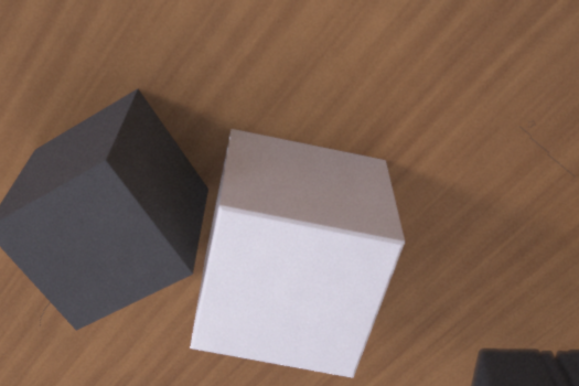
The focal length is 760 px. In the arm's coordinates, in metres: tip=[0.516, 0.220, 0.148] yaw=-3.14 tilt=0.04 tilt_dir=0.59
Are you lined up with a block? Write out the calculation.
Block: pixel (297, 255)
Where the gripper would land: (425, 86)
Gap right in the image ≈ -0.030 m
Gap up in the image ≈ -0.023 m
Image right, in the arm's axes = (cos(yaw), sin(yaw)) = (cos(-3.14), sin(-3.14)) = (-1.000, -0.002)
Image up, in the arm's axes = (-sin(yaw), cos(yaw)) = (0.002, -1.000)
Move = gap right × image right + gap up × image up = -0.030 × (-1.000, -0.002) + (-0.023) × (0.002, -1.000) = (0.030, 0.023) m
Goal = tip + move = (0.516, 0.220) + (0.030, 0.023) = (0.546, 0.243) m
Distance to move = √(0.030² + 0.023²) = 0.038 m
Lined up (within 0.02 m)? 0.038 ≥ 0.02, so no
